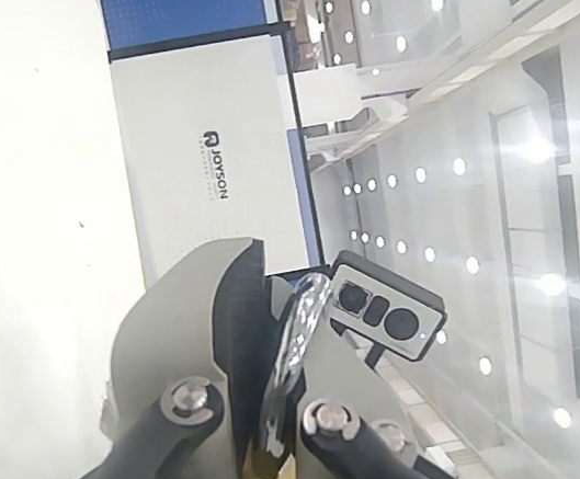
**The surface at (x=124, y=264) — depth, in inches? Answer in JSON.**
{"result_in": 25}

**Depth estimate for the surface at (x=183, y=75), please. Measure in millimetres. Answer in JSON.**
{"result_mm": 3182}

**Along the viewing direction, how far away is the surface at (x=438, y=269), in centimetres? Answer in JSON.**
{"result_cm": 685}

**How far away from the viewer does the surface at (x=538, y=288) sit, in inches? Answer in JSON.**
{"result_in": 210}

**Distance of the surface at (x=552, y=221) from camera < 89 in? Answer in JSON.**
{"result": false}

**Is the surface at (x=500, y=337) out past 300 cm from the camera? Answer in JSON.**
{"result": true}

